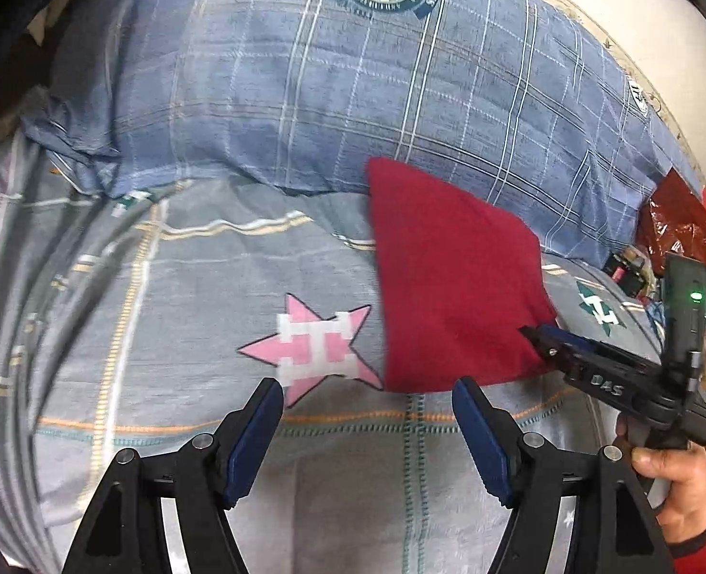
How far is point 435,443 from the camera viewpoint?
0.19 m

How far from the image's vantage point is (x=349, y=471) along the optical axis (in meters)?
0.17

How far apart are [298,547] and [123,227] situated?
1.106 ft

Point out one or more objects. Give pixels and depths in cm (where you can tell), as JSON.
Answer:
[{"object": "grey patterned bedsheet", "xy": [171, 311], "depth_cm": 21.9}, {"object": "folded red garment", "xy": [450, 292], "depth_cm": 25.9}, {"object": "red foil bag", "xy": [679, 226]}, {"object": "blue plaid pillow", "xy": [363, 96], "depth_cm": 33.1}]

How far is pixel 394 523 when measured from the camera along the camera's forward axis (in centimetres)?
14.7

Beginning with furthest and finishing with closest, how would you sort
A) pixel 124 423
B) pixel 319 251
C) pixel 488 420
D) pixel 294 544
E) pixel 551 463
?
1. pixel 319 251
2. pixel 124 423
3. pixel 294 544
4. pixel 488 420
5. pixel 551 463

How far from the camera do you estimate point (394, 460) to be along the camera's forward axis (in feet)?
0.58

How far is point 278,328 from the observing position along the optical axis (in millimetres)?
234

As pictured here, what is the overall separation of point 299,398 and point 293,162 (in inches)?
11.84

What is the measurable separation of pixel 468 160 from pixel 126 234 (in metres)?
0.45

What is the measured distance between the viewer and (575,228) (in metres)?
0.45

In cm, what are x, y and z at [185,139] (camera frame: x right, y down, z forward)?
(-22.1, -19.5, 31.5)

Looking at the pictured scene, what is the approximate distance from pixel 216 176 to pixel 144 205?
10.5 centimetres

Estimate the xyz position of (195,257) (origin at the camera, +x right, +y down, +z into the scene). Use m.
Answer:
(-0.151, -0.029, 0.260)

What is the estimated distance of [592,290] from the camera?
40.3cm

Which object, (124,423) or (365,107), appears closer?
(124,423)

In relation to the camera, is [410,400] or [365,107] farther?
[365,107]

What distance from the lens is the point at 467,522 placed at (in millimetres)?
152
